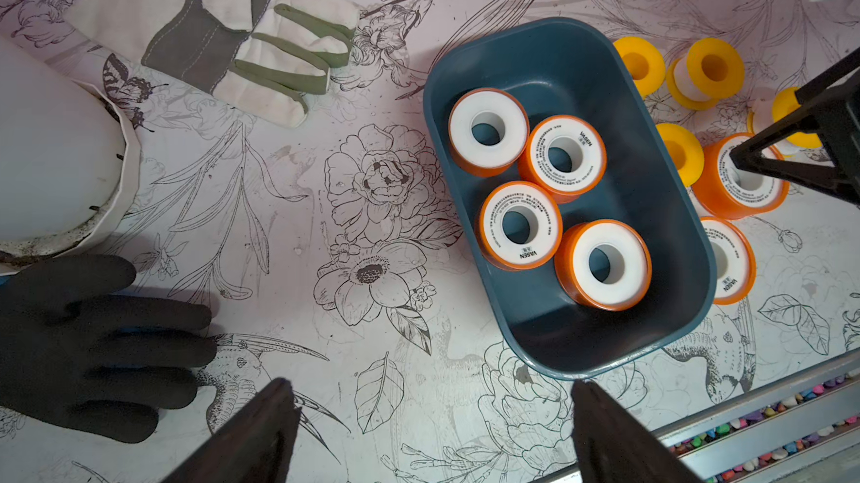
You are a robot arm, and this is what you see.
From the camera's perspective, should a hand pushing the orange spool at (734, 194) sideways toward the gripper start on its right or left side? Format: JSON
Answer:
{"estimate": "right"}
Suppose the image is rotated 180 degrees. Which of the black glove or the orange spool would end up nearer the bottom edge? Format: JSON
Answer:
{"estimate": "the orange spool"}
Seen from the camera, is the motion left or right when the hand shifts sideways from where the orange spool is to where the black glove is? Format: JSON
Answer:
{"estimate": "left"}
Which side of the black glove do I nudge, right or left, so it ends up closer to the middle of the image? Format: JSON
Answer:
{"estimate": "left"}
